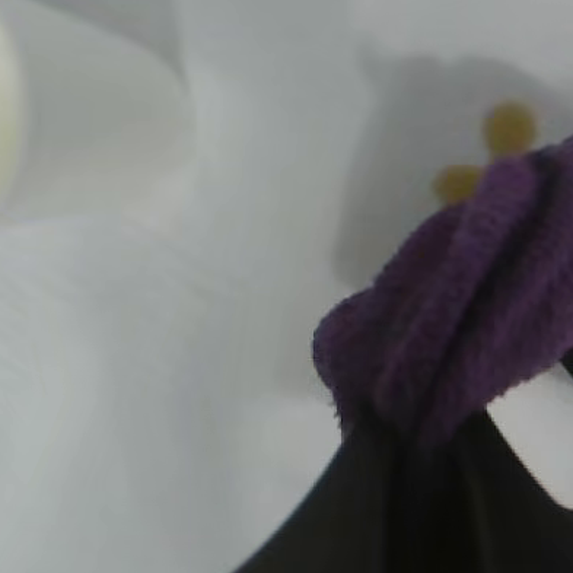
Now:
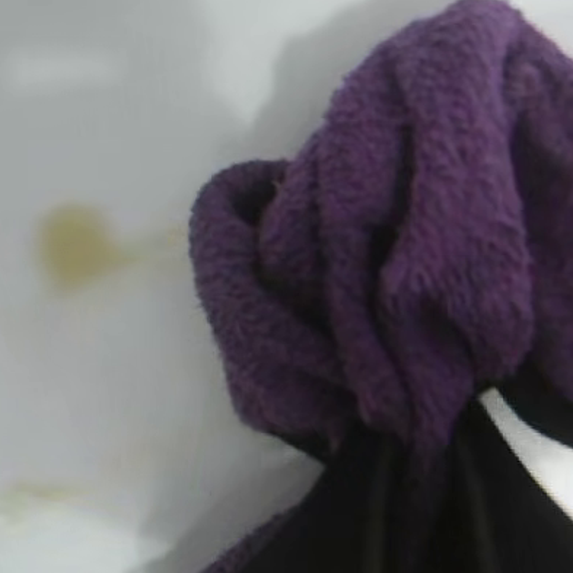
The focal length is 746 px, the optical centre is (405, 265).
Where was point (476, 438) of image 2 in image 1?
on the gripper
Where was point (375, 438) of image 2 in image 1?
on the gripper
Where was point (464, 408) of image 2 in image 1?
on the gripper
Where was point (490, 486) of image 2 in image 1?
on the gripper
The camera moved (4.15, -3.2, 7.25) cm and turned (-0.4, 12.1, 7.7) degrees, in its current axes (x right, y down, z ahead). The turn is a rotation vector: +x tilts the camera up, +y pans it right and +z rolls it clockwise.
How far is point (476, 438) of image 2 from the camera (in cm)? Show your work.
In image 1: it moves with the camera, so can't triangulate
Depth ≈ 10.2 cm
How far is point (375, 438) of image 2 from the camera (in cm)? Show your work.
In image 1: it moves with the camera, so can't triangulate
Depth ≈ 10.3 cm
